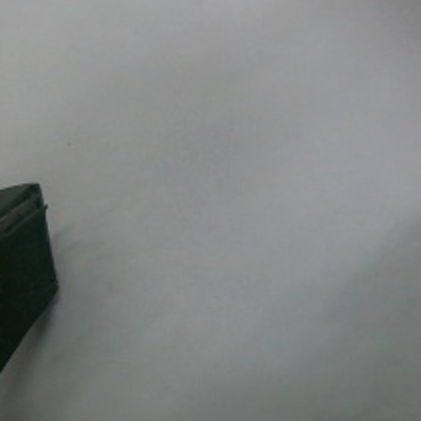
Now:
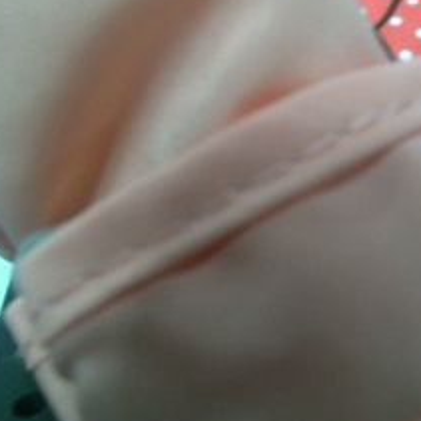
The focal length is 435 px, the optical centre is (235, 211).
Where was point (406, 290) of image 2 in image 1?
out of view
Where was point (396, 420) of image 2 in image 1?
out of view
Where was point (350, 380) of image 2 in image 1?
out of view
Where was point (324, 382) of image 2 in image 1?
out of view
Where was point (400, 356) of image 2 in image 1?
out of view
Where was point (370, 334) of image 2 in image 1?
out of view
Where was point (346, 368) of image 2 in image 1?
out of view
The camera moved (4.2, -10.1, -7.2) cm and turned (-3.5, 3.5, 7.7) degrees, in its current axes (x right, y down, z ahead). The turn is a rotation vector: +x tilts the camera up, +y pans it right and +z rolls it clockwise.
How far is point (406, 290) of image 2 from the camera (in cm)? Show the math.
Same point in image 1: out of view, so can't triangulate
Estimated depth ≈ 5.1 cm
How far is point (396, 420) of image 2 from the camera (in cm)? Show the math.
Same point in image 1: out of view, so can't triangulate
Estimated depth ≈ 5.0 cm
